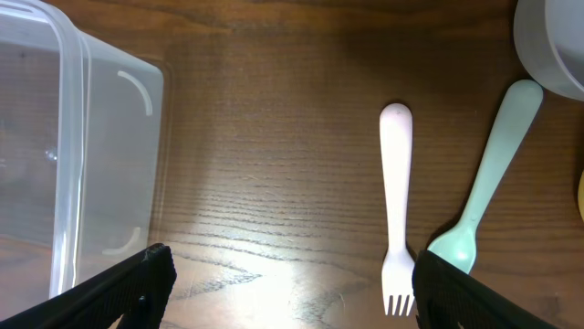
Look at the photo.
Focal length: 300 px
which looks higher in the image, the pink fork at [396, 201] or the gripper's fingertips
the pink fork at [396, 201]

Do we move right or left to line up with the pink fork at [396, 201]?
right

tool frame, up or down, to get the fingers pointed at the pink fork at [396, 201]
down

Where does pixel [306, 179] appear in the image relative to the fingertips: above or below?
above

